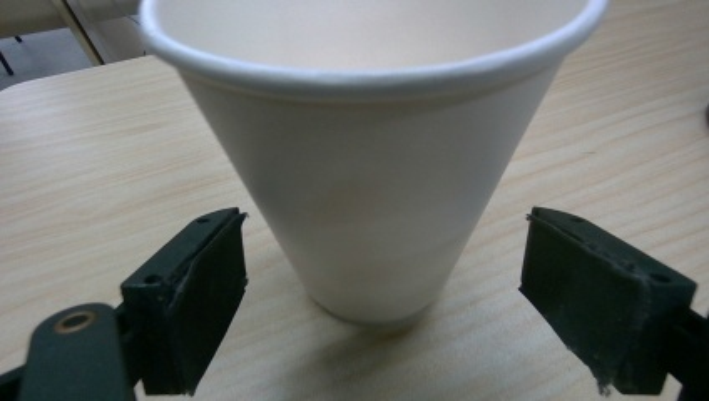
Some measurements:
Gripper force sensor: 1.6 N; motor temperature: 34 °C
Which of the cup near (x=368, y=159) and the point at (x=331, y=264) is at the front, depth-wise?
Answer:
The cup near (x=368, y=159)
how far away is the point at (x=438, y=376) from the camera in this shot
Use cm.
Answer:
12.4 centimeters
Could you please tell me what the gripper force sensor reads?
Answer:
It reads 1.6 N.
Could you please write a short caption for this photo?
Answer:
A robot gripper is open around a plain white cup on a wooden table.
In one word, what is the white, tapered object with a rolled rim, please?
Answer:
Cup
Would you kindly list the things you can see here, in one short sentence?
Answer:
I can see a white cup, a light wood-grain table and two dark gripper fingers.
